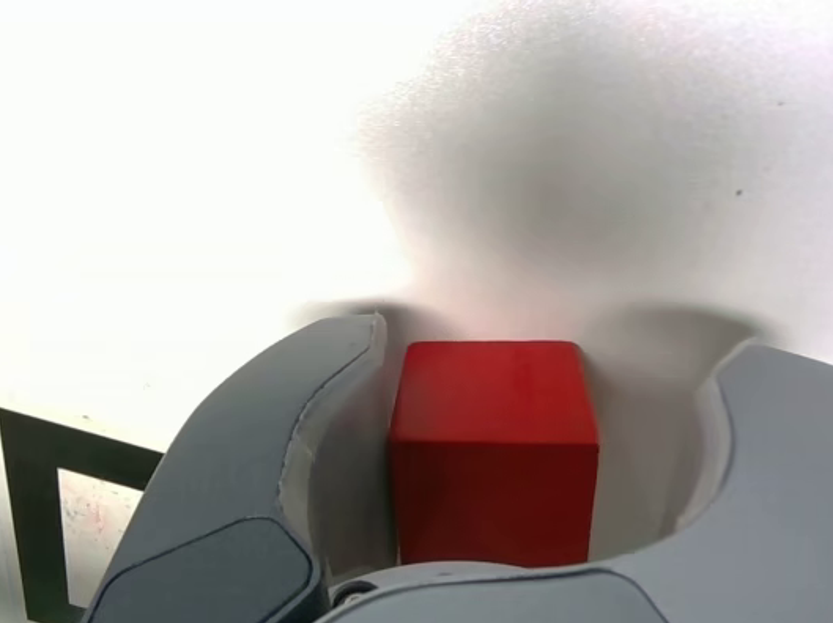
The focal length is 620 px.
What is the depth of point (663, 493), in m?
0.165
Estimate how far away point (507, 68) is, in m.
0.118
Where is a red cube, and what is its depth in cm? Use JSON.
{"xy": [493, 450], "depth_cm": 11.5}
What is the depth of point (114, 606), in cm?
6.7
